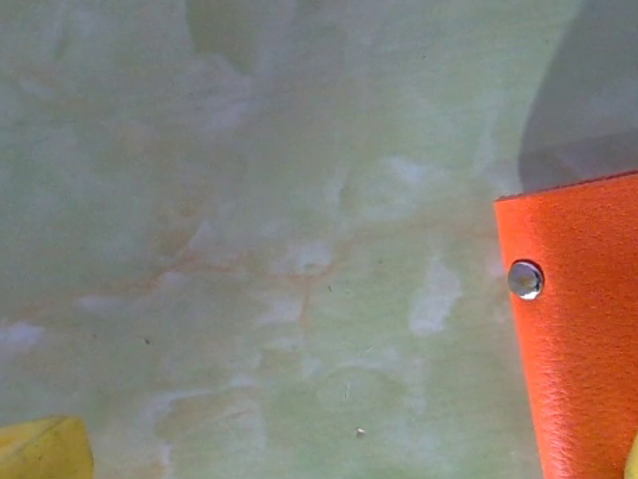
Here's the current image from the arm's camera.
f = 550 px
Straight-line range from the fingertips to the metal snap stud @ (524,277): 4 centimeters.
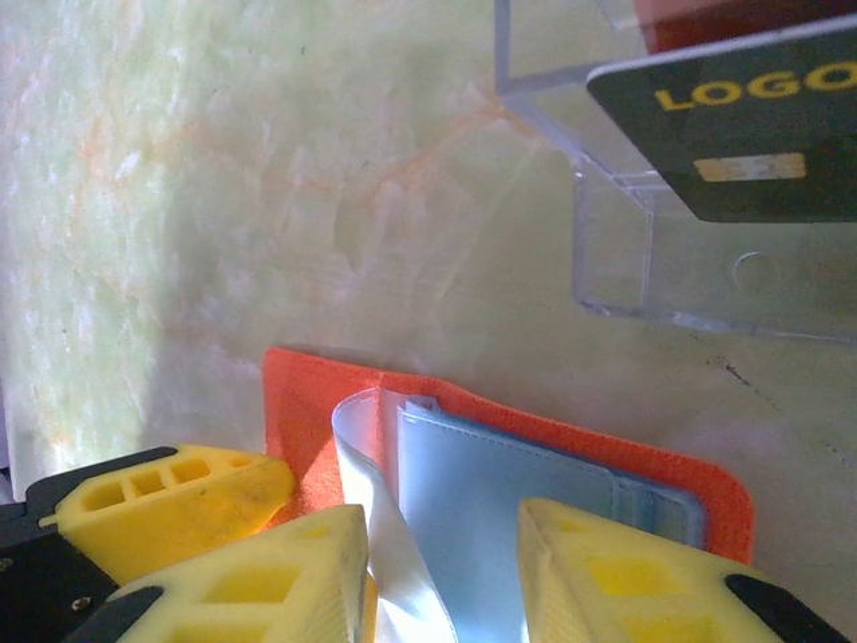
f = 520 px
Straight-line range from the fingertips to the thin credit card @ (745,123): 8 centimeters.
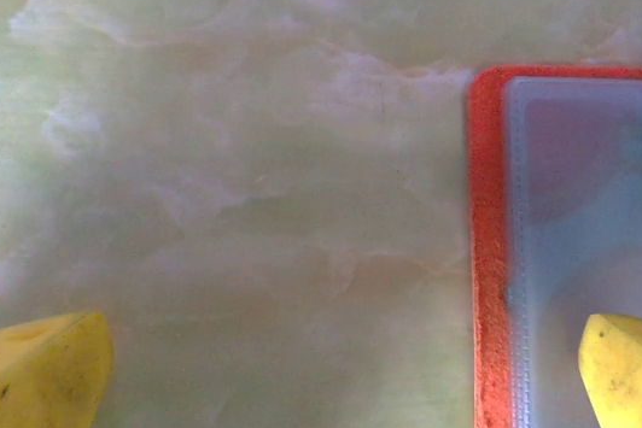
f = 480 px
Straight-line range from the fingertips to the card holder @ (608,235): 6 centimeters.
